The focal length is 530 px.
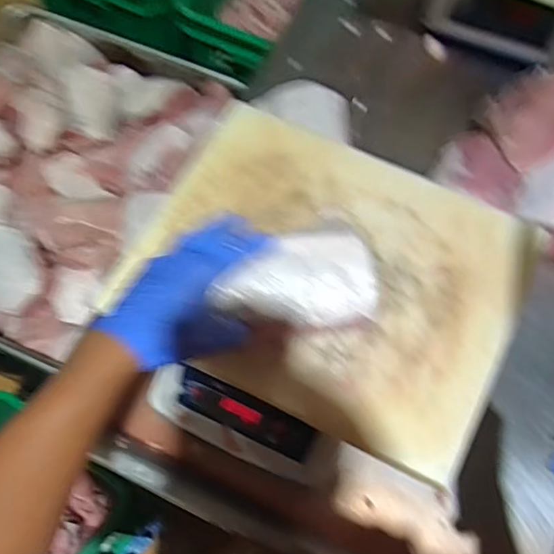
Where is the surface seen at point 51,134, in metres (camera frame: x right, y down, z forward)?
(-0.452, -0.265, 1.104)

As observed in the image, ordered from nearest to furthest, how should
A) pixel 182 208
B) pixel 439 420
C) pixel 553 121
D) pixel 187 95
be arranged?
pixel 439 420
pixel 182 208
pixel 553 121
pixel 187 95

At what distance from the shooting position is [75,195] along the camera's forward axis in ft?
3.48

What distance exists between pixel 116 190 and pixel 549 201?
2.416ft

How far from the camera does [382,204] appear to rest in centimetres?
60.5

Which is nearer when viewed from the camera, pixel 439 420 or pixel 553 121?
pixel 439 420

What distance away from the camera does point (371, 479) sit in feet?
2.00

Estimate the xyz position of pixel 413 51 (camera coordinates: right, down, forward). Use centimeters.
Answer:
(22.1, -35.2, 98.0)

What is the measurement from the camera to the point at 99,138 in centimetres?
104.6

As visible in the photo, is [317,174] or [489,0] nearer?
[317,174]

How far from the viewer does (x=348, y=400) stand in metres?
0.48

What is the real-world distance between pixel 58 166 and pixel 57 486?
876 mm

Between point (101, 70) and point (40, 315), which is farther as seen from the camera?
point (101, 70)

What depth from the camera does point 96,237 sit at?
2.934 ft

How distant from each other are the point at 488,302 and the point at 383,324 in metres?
0.11

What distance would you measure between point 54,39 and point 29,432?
1.08 m

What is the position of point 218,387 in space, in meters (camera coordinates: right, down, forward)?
(-0.064, 0.124, 0.560)

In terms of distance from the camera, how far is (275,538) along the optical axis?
561mm

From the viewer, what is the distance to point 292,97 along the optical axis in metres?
0.85

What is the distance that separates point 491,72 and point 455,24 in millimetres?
113

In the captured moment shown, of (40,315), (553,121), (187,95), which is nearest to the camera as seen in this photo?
(553,121)

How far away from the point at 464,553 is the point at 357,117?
0.62 m

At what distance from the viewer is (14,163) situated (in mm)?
1080
